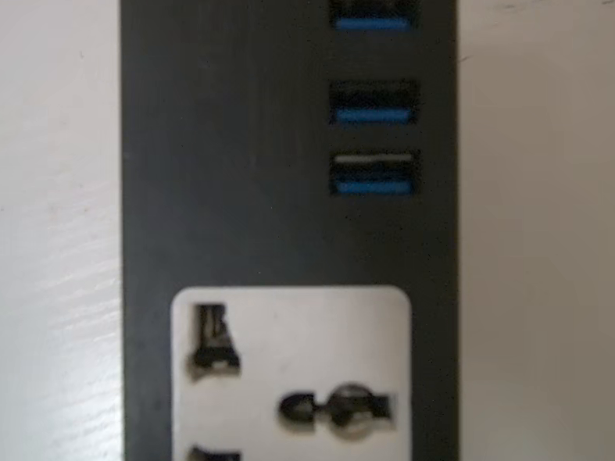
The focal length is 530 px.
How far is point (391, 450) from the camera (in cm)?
7.3
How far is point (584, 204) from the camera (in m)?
0.153
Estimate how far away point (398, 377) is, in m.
0.073
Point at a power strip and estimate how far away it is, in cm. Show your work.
Location: (291, 280)
Edge pixels: (122, 216), (456, 214)
Apparent size = sqrt((456 - 122)**2 + (216 - 214)**2) = 334 px
Actual size ~ 4.8 cm
Distance from the camera = focal length * actual size / apparent size = 530 * 4.8 / 334 = 7.6 cm
